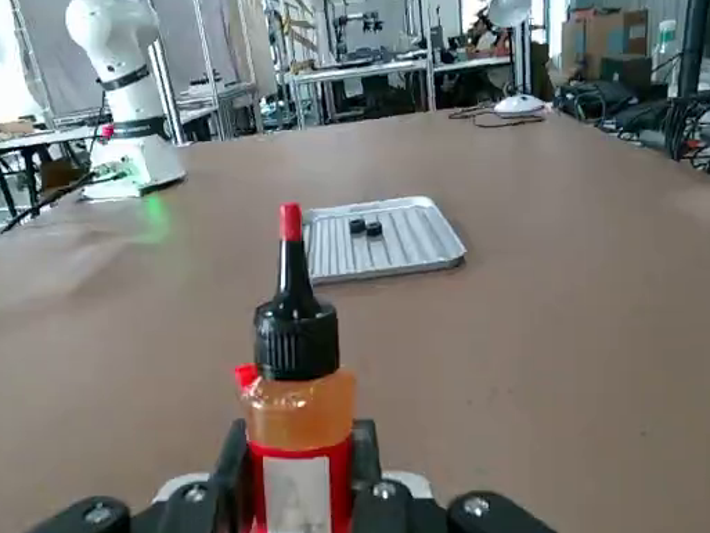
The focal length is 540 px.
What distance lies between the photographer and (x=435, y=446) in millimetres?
341

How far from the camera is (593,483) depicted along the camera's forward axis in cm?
30.2

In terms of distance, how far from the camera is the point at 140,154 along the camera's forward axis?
1116mm

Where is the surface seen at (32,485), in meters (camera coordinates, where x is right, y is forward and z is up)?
(-0.212, 0.347, -0.144)

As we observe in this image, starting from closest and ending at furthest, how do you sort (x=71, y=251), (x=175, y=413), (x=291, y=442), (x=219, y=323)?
(x=291, y=442) → (x=175, y=413) → (x=219, y=323) → (x=71, y=251)

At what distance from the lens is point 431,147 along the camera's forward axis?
3.976ft

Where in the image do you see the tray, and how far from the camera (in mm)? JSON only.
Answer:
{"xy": [411, 248], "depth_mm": 638}

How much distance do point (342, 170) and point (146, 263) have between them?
0.503 m

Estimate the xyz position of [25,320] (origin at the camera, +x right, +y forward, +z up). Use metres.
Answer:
(-0.373, 0.592, -0.061)

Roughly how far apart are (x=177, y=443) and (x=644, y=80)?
1513 millimetres

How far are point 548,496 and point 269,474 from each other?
22.2 centimetres

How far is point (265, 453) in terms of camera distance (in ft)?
0.424

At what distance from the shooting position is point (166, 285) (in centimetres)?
63.9

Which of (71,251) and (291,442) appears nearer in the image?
(291,442)

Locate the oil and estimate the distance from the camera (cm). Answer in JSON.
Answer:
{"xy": [295, 406], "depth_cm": 12.5}

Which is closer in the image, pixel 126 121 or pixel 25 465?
pixel 25 465

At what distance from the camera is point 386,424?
365 millimetres

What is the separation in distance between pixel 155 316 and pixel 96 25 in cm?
70.9

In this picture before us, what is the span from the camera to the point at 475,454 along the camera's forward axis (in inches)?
13.05
